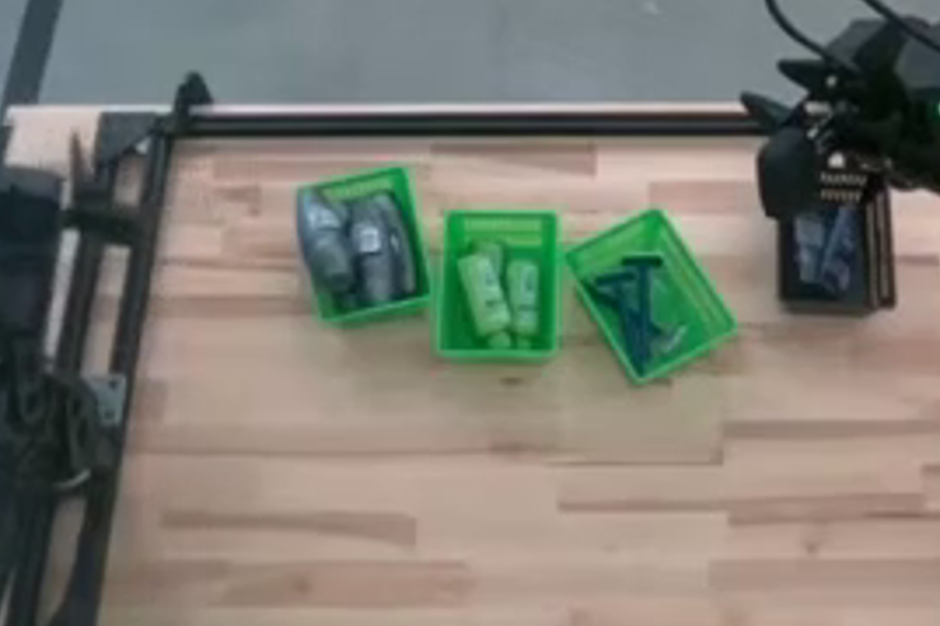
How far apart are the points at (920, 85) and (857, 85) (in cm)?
5.4
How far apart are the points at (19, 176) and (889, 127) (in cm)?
66.1
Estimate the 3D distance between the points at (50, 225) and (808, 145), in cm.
59.7
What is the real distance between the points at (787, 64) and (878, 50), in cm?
12.7
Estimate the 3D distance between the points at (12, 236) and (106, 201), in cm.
8.4
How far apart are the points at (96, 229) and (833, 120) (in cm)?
61.4
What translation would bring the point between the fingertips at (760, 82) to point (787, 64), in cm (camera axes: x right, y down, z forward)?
2.1, -1.3, -0.3
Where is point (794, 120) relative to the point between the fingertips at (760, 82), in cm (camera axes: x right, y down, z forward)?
1.2, 4.0, -7.0
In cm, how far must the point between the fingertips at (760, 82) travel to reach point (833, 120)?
9.0
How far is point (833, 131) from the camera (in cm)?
81.0
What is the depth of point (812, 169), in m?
0.791
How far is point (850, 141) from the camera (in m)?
0.797
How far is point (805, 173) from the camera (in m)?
0.786
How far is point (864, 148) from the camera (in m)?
0.790
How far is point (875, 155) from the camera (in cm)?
78.6
